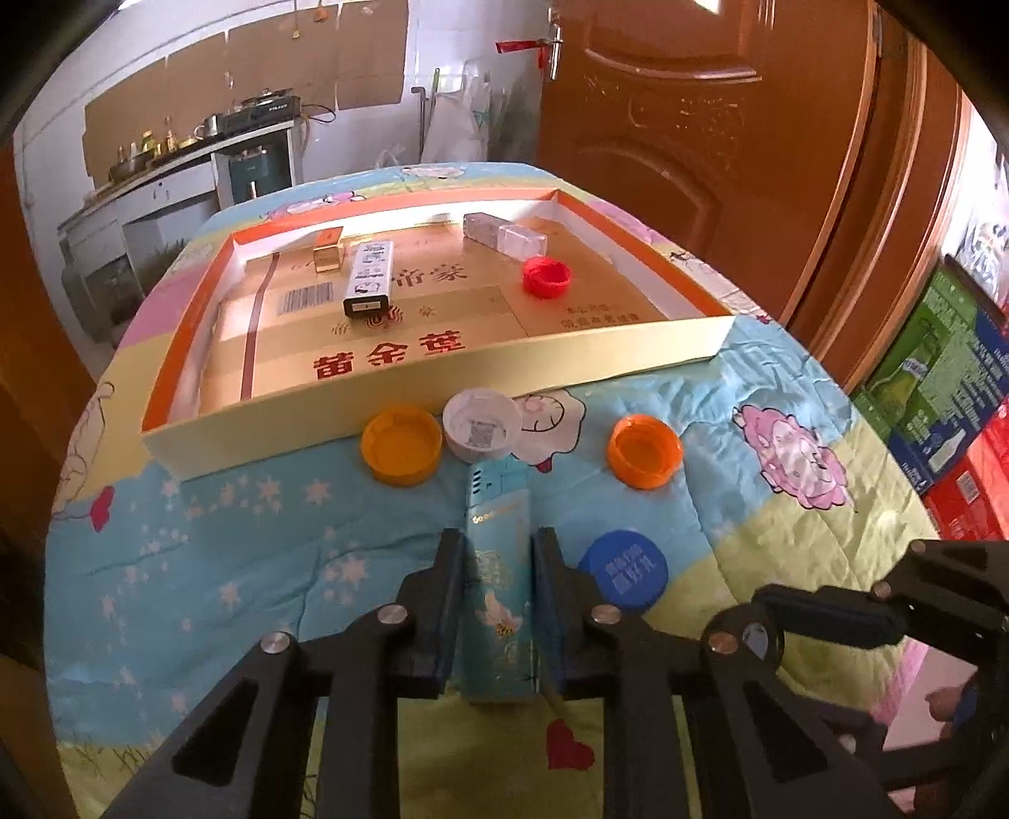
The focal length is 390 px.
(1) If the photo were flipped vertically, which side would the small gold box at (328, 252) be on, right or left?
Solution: left
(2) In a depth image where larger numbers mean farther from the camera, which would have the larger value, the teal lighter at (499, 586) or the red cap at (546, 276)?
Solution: the red cap
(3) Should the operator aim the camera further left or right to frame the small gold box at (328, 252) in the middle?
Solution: left
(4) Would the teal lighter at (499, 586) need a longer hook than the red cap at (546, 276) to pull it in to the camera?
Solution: no
